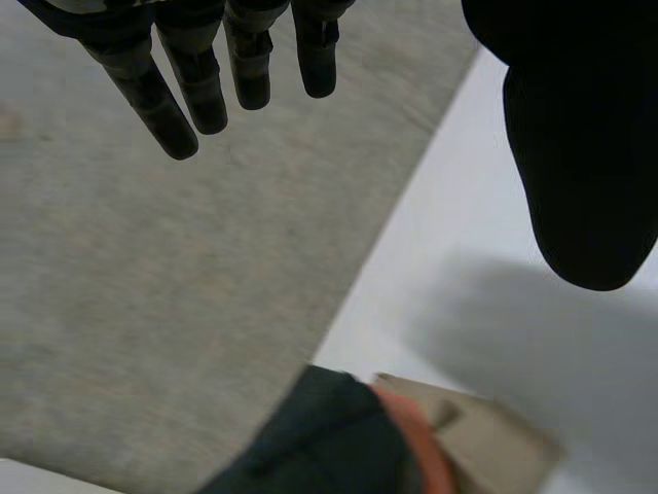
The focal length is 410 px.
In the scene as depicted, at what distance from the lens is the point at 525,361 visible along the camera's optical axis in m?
0.227

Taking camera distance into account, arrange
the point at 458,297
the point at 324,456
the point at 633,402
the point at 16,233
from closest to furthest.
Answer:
1. the point at 324,456
2. the point at 633,402
3. the point at 458,297
4. the point at 16,233

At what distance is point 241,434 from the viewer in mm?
507

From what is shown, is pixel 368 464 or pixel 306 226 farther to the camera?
pixel 306 226

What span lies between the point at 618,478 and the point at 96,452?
1.682 feet

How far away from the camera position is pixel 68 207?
0.427m

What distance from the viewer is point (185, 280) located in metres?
0.467

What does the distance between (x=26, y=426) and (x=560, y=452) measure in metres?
0.522

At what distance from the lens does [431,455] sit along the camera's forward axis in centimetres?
19.3

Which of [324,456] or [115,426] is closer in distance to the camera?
[324,456]

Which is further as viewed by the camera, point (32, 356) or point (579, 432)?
point (32, 356)

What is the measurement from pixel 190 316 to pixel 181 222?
110 mm

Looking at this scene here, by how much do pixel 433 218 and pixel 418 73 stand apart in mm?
210

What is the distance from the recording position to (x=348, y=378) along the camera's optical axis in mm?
178

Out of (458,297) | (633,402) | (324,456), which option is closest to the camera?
(324,456)

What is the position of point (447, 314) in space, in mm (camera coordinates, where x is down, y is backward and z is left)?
(50, -316, -92)

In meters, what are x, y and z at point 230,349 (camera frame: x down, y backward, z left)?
(0.121, -0.491, 0.121)

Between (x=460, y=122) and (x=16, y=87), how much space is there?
18.72 inches

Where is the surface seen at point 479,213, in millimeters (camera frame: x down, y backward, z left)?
(-32, -351, -130)

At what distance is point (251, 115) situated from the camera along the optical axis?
464 mm

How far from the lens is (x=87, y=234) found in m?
0.435

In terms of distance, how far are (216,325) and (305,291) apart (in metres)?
0.115

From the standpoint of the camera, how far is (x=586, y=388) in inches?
7.44
